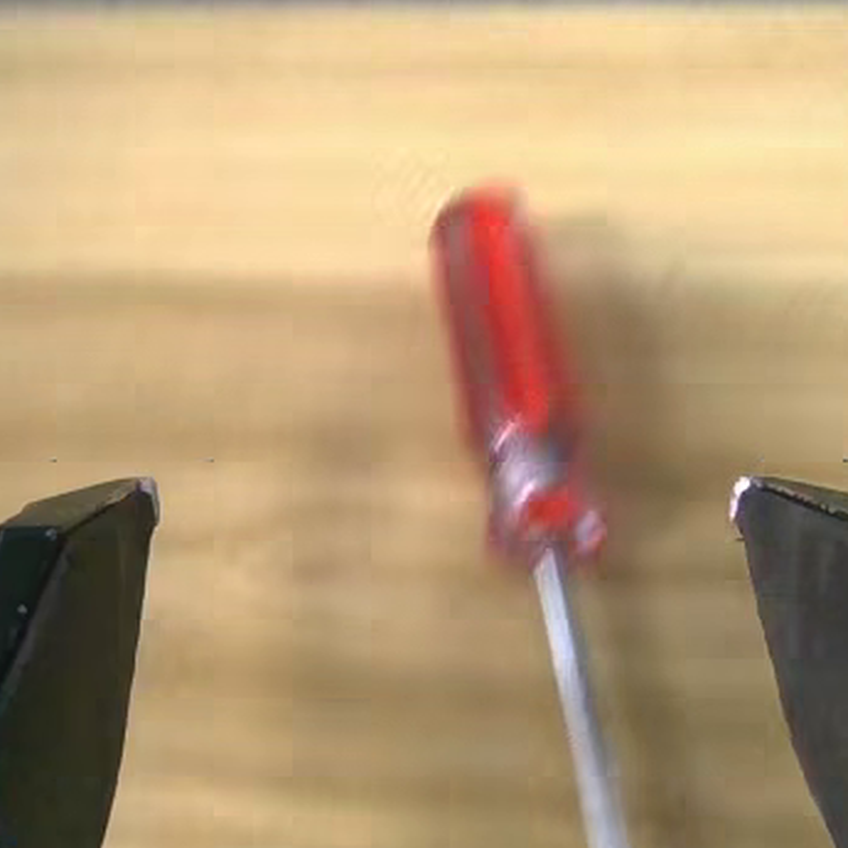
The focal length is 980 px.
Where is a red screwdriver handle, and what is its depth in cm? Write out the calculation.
Position in the image: (514, 387)
Edges: (461, 388), (565, 365)
Apparent span = sqrt((565 - 461)^2 + (388 - 365)^2) = 107 px
Real span: about 1.9 cm
Depth = focal length * real span / apparent span = 980 * 1.9 / 107 = 17.4 cm
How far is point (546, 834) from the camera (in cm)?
15.1
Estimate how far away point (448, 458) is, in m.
0.19
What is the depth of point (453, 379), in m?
0.19
